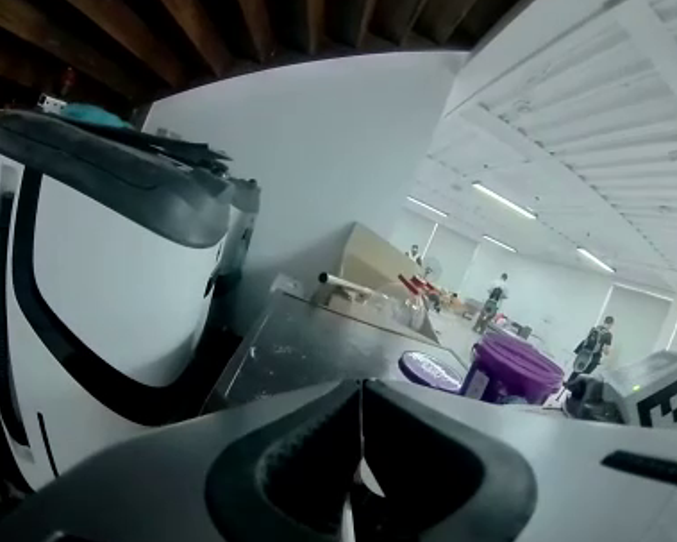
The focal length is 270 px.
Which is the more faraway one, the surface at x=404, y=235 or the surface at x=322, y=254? The surface at x=404, y=235
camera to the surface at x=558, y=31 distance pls 0.77 m
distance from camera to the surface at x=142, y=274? 0.38 m
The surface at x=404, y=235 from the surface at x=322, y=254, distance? 3.97 m
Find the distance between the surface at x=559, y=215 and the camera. 3.33 m
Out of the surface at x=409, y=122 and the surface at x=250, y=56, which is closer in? The surface at x=250, y=56
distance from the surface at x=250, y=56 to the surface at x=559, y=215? 4.44 m
